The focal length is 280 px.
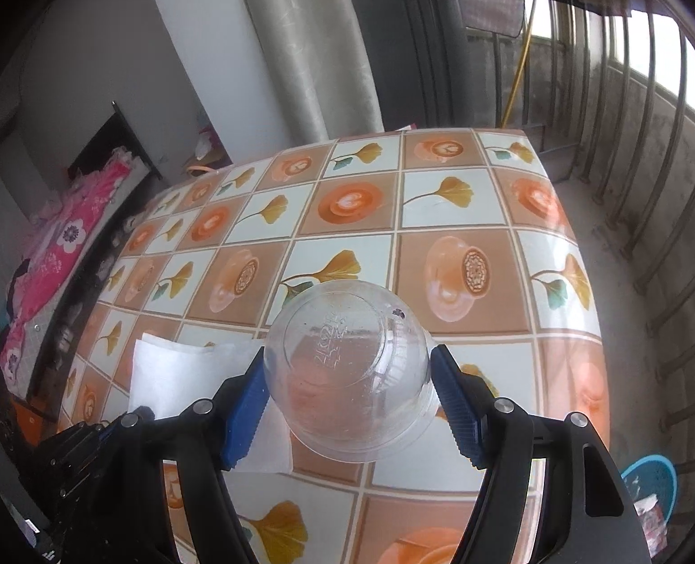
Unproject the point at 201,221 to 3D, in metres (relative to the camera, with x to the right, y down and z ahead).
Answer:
(-0.204, -0.085, 0.339)

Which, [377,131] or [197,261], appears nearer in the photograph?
[197,261]

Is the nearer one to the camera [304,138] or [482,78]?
[304,138]

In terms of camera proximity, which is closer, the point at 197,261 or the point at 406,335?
the point at 406,335

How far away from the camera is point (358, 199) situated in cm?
26.4

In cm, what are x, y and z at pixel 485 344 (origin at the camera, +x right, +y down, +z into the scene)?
(8.3, 3.8, 14.8)

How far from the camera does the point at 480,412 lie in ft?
0.220

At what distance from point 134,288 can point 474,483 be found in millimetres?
417

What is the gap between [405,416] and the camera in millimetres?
108

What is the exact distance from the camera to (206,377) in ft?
0.588

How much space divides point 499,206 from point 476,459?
0.702 feet

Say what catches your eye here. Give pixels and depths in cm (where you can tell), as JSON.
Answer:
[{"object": "blue basket", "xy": [651, 482]}, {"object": "clear plastic cup", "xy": [349, 374]}, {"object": "tissue", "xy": [182, 374], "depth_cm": 18.0}]

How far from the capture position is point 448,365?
3.69 inches

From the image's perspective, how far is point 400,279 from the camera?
194 millimetres

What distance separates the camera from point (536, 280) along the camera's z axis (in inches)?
6.36

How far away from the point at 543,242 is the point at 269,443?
0.806 ft

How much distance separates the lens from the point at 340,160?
0.324 metres

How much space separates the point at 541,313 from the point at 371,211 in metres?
0.168
